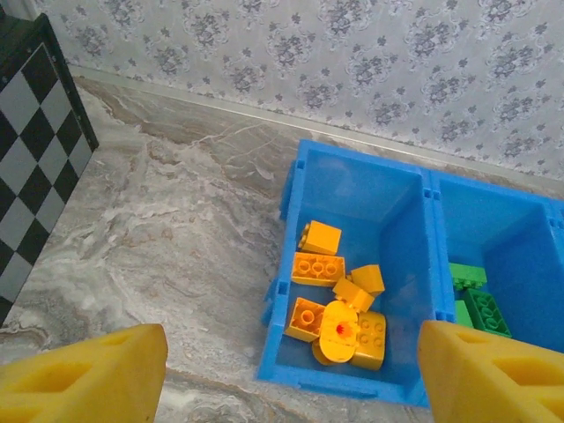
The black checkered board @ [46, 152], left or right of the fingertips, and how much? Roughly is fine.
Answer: 25cm to the left
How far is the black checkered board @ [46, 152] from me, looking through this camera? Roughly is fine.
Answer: 35cm
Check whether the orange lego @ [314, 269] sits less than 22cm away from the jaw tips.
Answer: no
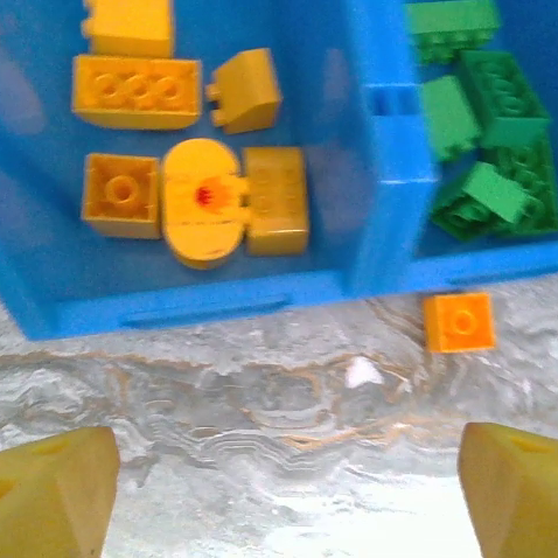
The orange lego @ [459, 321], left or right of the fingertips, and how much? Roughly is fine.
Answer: 10cm to the right
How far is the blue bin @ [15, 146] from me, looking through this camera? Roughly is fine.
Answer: 18cm
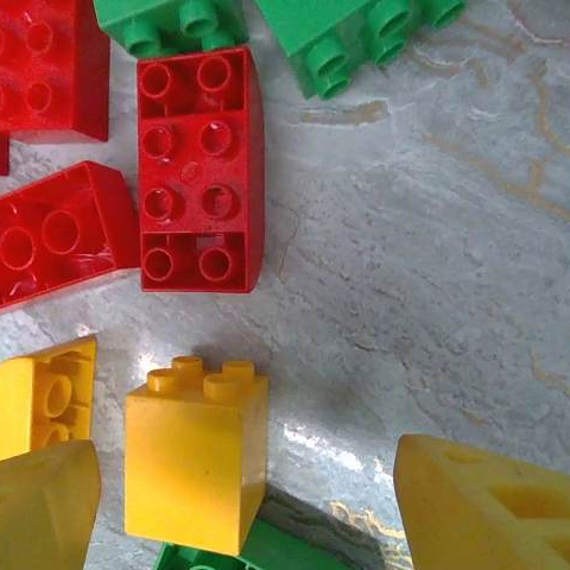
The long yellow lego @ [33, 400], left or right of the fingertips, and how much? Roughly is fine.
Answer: 6cm to the left
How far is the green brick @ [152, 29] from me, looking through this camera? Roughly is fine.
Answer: 12cm
